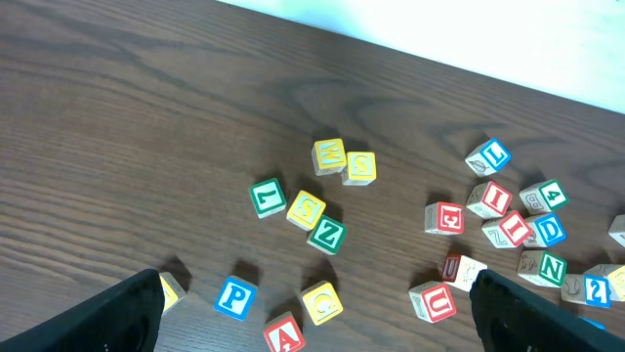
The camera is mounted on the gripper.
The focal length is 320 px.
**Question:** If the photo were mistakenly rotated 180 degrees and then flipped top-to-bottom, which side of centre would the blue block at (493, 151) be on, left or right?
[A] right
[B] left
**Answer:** [B] left

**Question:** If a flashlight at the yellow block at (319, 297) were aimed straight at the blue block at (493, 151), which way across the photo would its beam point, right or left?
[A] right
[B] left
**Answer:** [A] right

